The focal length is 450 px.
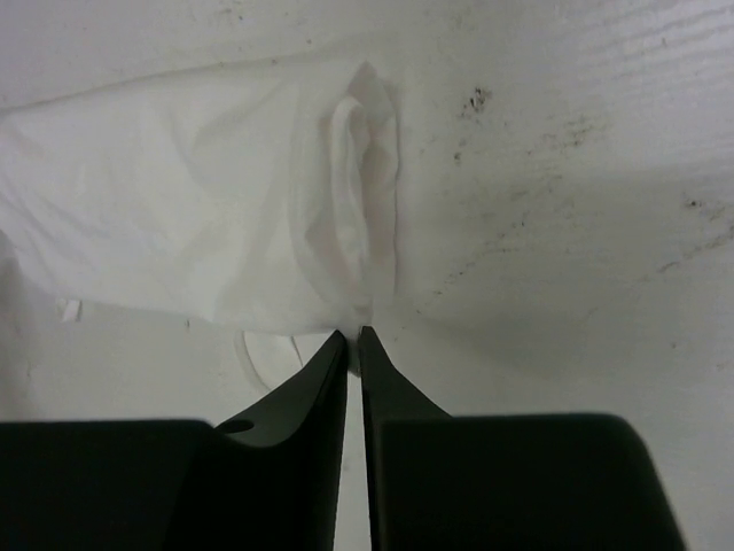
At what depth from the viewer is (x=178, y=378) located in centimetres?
28.0

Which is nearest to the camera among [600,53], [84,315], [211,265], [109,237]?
[600,53]

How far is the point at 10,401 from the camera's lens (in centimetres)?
47.0

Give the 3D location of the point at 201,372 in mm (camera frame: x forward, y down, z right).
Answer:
(265, 55, -99)

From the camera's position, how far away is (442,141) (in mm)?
153

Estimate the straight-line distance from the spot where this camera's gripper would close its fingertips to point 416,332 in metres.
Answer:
0.037

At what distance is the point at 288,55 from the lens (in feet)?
0.577

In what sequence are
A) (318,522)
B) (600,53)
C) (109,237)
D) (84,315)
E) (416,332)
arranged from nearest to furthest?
(318,522) < (600,53) < (416,332) < (109,237) < (84,315)

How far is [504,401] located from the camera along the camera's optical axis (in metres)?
0.165

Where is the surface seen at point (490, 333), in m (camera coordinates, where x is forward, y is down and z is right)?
(0.161, 0.019, 0.043)

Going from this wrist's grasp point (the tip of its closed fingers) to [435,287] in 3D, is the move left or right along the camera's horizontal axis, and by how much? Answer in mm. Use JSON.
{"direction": "right", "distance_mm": 30}

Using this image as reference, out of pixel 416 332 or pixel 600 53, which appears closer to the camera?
pixel 600 53

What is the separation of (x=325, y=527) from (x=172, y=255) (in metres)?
0.204

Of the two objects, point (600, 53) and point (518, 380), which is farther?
point (518, 380)

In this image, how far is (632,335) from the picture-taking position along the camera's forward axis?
0.137 m

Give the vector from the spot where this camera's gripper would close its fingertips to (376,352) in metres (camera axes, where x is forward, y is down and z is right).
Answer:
(-0.030, 0.000, 0.007)

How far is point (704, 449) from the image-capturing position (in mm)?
134

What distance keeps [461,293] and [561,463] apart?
134mm

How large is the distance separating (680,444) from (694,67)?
0.355 feet

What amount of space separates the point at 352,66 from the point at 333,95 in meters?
0.012

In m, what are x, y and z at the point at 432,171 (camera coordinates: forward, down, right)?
(0.157, -0.038, 0.022)

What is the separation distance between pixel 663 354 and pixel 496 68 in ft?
0.328

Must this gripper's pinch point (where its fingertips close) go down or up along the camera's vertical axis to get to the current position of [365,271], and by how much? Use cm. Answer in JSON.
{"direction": "up", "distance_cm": 2.2}

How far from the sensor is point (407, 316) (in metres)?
0.178

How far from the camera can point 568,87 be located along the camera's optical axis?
129 mm

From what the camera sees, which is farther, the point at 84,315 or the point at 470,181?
the point at 84,315
